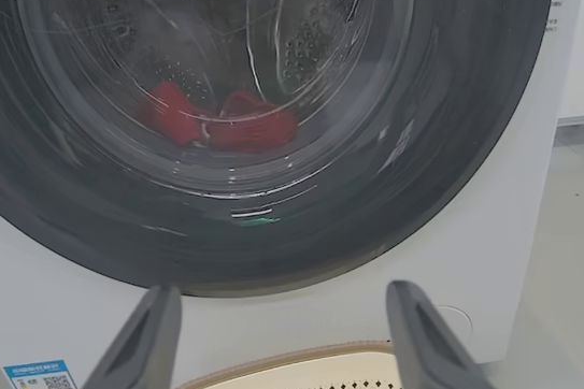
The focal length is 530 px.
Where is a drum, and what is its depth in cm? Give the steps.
Position in the image: (317, 23)
Edge pixels: (23, 11), (407, 15)
Size in the image = √((407 − 23)² + (15 − 11)²) = 384 px
Real size ≈ 28.9 cm
Depth = focal length × real size / size in the image = 530 × 28.9 / 384 = 39.9 cm
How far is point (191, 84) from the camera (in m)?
0.46
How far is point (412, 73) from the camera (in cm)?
41.5
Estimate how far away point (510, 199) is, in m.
0.48
